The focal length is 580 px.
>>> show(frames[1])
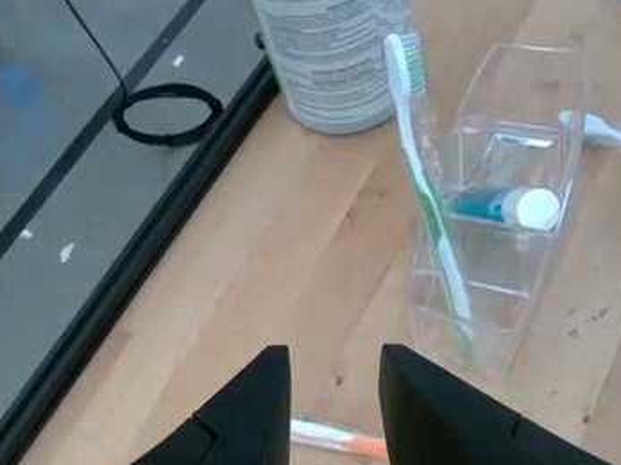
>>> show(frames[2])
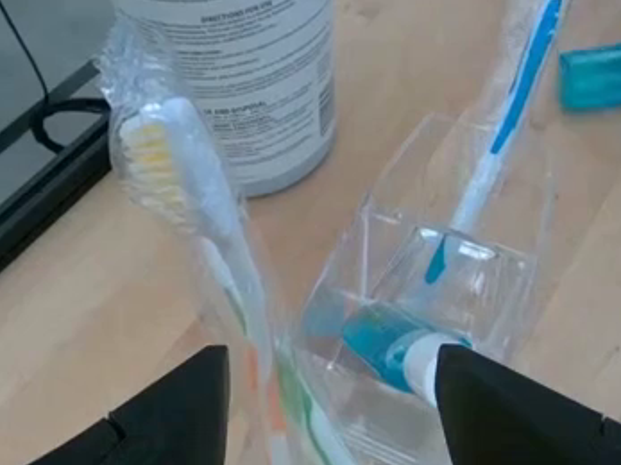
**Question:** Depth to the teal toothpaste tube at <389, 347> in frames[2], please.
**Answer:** Seen from the camera, the teal toothpaste tube at <389, 347> in frames[2] lies at a depth of 0.25 m.

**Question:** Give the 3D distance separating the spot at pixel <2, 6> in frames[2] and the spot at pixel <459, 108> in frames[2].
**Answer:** distance from the spot at pixel <2, 6> in frames[2] to the spot at pixel <459, 108> in frames[2] is roughly 2.13 m

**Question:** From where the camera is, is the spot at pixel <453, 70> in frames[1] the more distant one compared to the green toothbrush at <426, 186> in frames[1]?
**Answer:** Yes

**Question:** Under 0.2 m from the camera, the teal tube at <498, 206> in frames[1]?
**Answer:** No

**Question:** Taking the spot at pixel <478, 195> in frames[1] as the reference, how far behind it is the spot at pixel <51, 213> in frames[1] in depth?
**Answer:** The extra depth of the spot at pixel <51, 213> in frames[1] over the spot at pixel <478, 195> in frames[1] is 1.29 m.

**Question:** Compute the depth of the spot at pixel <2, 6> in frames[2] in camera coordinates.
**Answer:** Relative to the camera, the spot at pixel <2, 6> in frames[2] sits at a depth of 2.00 m.

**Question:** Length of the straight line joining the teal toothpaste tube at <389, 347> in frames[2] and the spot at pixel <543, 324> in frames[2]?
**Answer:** The distance from the teal toothpaste tube at <389, 347> in frames[2] to the spot at pixel <543, 324> in frames[2] is 0.08 m.

